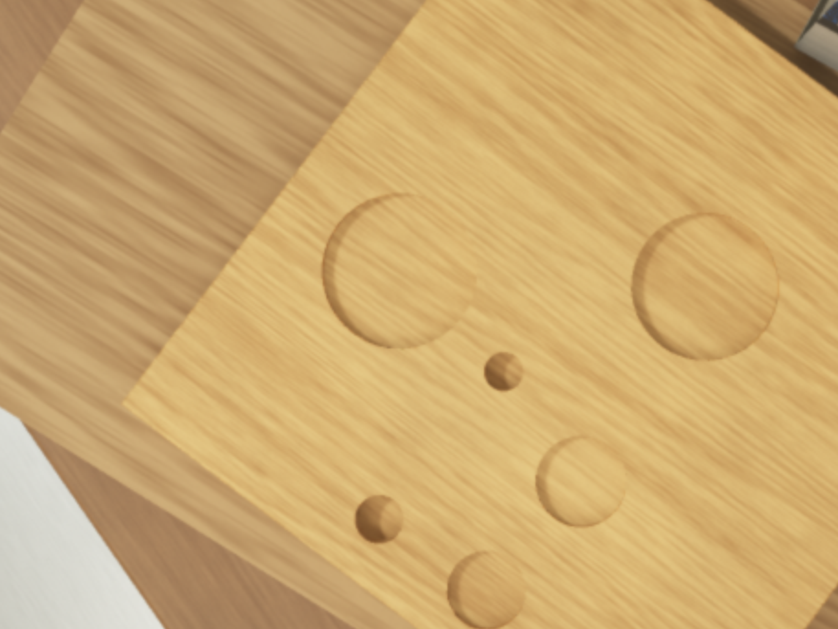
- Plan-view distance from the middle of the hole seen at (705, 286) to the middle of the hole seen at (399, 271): 3 in
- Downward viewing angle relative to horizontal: 84°
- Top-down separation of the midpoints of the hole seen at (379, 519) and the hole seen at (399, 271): 3 in
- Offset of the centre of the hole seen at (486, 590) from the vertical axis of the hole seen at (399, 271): 4 in
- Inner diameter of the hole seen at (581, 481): 1 in
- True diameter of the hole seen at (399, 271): 2 in
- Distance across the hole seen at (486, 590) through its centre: 1 in
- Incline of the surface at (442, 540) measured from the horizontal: 0°
